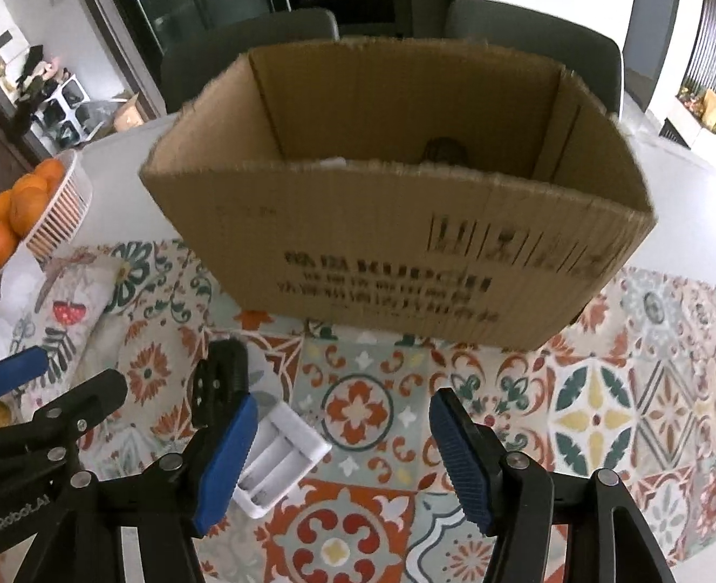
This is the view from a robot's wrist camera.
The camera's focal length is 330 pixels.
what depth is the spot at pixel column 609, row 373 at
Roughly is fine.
about 21 cm
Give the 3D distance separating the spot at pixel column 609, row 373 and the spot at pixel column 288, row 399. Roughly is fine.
about 26 cm
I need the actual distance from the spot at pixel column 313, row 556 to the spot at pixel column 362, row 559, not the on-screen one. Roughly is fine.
about 3 cm
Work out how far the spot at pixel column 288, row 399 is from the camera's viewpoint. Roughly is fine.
about 23 cm
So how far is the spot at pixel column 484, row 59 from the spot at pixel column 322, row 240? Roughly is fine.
about 17 cm
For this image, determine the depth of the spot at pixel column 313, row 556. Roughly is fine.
about 17 cm
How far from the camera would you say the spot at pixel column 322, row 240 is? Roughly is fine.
about 15 cm
